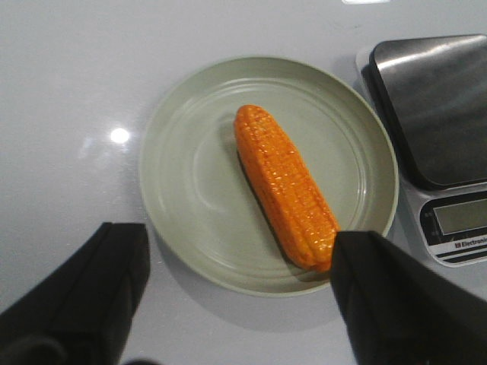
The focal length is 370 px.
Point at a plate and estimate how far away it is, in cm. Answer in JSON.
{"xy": [190, 175], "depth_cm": 29.3}
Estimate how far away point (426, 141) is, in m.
0.30
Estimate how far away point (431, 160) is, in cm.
29.0
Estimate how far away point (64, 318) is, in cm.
7.2
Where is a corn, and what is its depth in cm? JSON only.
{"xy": [283, 184], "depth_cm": 25.9}
